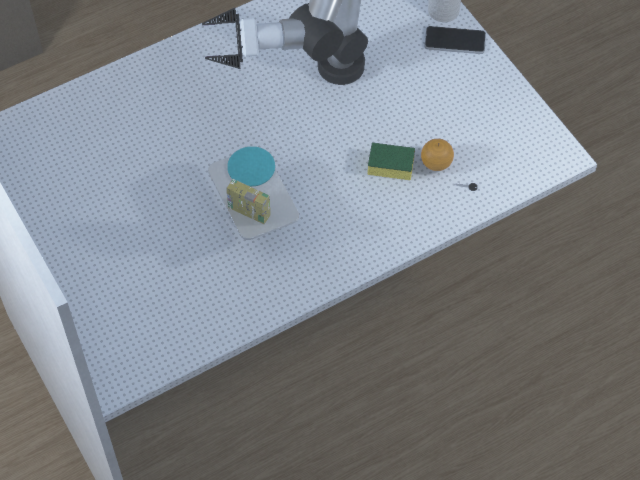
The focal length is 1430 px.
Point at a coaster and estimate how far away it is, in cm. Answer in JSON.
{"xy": [251, 166], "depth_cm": 307.9}
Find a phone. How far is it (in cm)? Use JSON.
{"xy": [455, 40], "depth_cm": 337.2}
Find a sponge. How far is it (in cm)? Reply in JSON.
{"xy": [391, 161], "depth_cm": 315.0}
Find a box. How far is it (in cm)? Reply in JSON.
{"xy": [248, 201], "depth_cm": 295.9}
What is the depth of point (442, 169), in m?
3.156
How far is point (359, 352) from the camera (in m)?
3.895
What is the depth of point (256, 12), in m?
3.430
